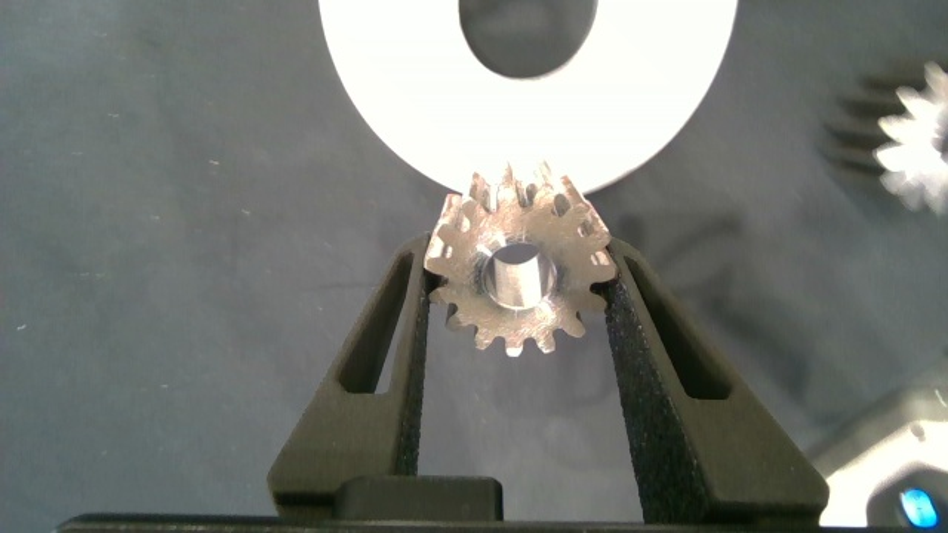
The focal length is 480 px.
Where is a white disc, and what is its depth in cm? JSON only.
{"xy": [590, 117], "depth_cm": 17.7}
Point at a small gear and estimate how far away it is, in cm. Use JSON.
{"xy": [519, 298], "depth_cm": 11.3}
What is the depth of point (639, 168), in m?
0.188
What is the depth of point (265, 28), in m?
0.167
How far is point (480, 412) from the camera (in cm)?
22.9
